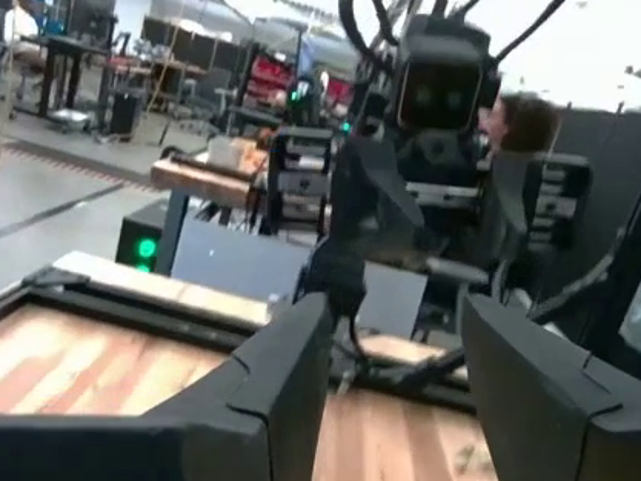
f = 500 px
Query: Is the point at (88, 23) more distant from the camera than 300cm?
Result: yes
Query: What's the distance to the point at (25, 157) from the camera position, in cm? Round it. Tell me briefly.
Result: The distance from the camera to the point at (25, 157) is 425cm.
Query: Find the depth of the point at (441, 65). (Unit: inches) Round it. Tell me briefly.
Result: The depth of the point at (441, 65) is 11in.
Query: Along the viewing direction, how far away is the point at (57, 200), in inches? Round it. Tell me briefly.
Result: The distance between the lens and the point at (57, 200) is 139in.
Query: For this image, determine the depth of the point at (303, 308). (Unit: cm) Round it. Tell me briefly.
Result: The point at (303, 308) is at a depth of 10cm.
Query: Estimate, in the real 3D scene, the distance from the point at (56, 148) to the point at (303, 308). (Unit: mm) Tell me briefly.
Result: The 3D distance between the point at (56, 148) and the point at (303, 308) comes to 5208mm.
